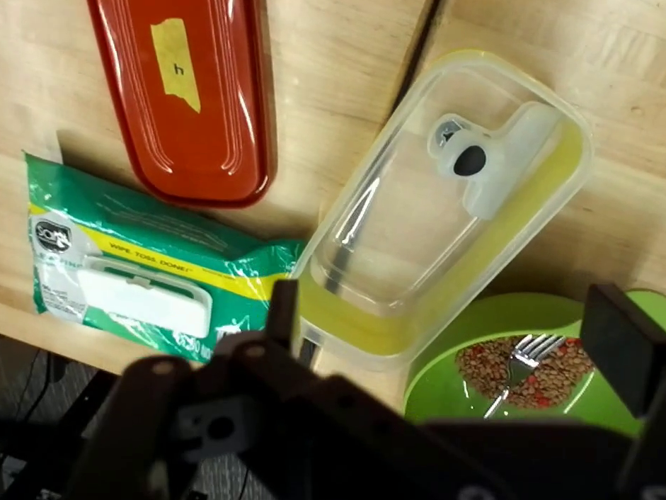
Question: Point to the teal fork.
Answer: can't see any teal fork

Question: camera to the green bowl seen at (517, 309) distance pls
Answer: 14 inches

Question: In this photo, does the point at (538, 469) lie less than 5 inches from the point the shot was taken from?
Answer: yes

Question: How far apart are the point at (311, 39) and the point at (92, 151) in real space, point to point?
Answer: 8 inches

